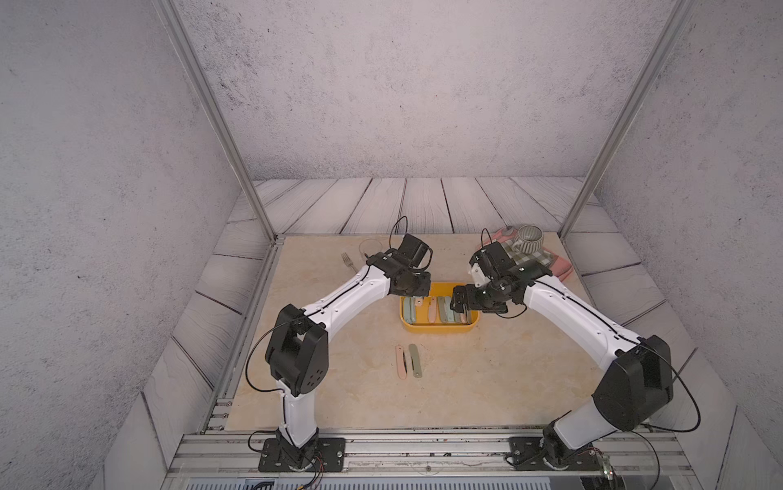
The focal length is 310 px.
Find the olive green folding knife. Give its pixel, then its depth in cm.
(413, 353), 91.9 cm
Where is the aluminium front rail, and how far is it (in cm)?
(368, 453), 75.9 cm
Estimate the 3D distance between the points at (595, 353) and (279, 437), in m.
0.621
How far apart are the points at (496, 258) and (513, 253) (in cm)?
52.0
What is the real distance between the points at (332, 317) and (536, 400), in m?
0.647
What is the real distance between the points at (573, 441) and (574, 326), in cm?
27.9
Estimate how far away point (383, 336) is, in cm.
96.3
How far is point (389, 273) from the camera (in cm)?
61.5
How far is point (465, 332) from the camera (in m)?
0.950
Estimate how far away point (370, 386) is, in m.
0.860
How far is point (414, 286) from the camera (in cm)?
76.1
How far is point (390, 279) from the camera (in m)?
0.613
